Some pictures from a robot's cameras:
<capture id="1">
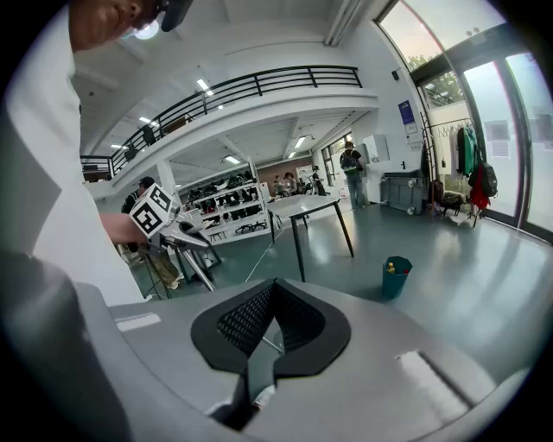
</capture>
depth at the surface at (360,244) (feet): 5.2
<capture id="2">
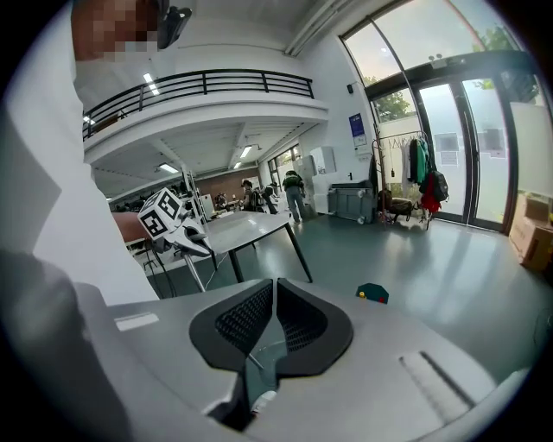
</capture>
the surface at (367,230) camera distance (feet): 6.3
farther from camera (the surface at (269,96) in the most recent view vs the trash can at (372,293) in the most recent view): surface at (269,96) in the most recent view
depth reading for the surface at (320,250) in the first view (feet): 5.7
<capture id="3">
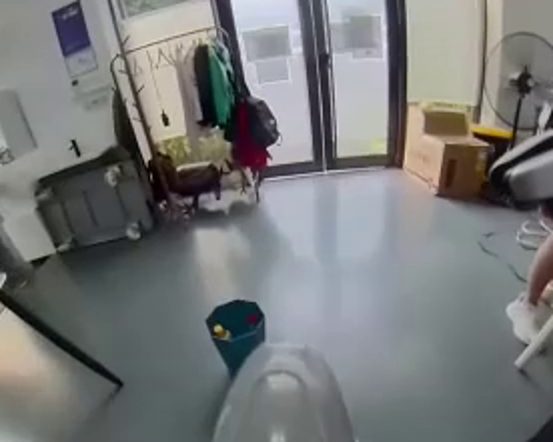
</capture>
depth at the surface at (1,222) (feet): 8.3
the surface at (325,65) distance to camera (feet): 9.5
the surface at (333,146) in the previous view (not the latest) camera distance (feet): 9.3
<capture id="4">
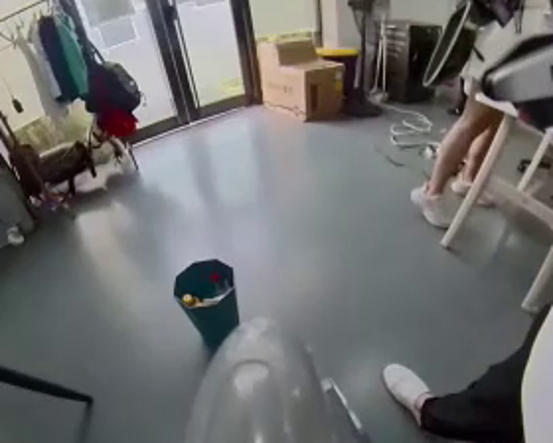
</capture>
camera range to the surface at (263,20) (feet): 9.5
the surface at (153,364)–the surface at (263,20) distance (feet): 10.6
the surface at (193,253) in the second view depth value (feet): 0.9
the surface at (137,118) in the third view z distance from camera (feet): 8.9
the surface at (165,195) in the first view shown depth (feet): 0.8
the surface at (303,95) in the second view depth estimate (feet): 8.0
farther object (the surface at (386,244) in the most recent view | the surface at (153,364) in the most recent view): surface at (386,244) in the most recent view
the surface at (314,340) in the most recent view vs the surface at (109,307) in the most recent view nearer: surface at (314,340) in the most recent view
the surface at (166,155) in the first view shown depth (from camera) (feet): 7.5
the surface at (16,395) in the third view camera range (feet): 3.7
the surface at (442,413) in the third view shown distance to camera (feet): 2.8
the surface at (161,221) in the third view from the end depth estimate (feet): 0.7
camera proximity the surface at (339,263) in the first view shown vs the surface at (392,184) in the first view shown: surface at (339,263) in the first view shown
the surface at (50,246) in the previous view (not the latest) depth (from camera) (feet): 8.8
